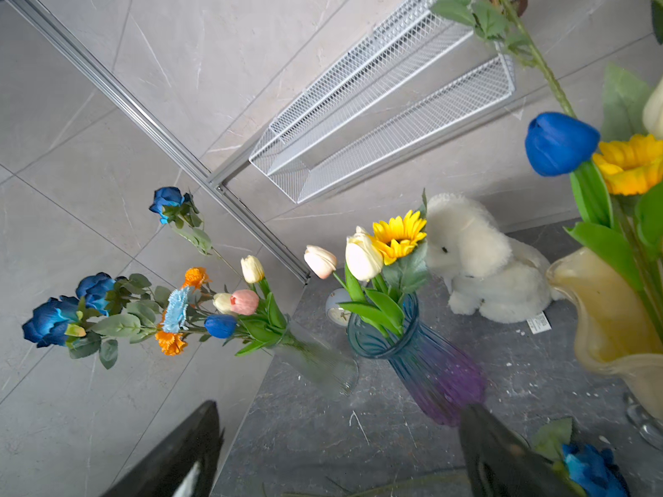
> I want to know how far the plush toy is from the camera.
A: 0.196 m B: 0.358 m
B
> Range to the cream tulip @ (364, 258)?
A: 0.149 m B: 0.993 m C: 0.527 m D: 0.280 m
D
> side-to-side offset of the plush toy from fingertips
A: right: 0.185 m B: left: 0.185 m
A
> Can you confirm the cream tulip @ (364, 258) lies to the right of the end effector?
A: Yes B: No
A
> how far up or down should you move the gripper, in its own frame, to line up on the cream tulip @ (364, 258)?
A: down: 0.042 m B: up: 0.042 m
A
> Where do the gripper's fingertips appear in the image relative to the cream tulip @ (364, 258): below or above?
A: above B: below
B
